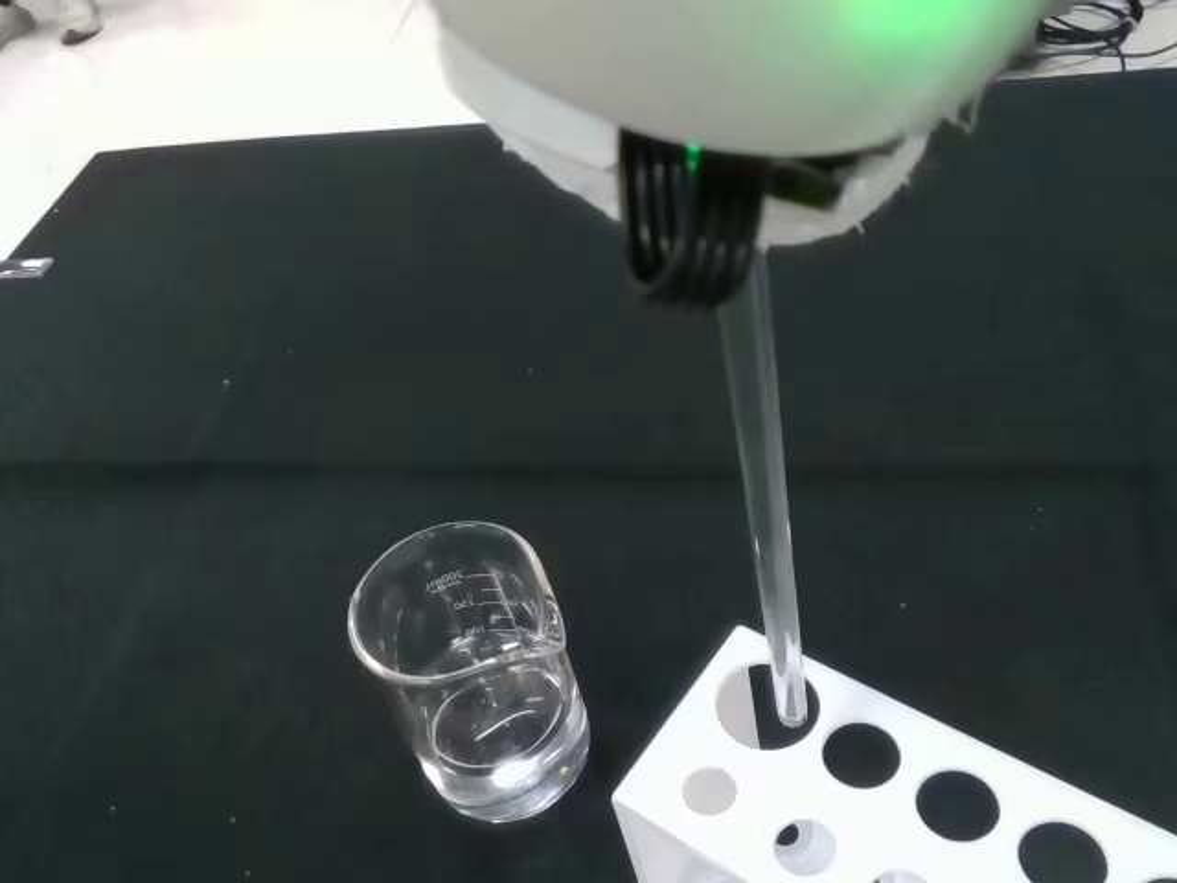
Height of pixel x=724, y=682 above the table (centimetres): 8.6
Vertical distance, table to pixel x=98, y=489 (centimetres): 0.0
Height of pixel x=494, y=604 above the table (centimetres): 5.3
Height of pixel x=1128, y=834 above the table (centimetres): 9.1
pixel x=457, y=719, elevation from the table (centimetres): 6.5
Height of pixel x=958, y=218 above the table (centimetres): 0.0
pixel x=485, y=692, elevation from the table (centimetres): 7.7
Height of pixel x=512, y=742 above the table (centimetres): 4.4
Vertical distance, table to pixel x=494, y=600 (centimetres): 5.7
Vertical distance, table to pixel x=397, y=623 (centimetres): 7.2
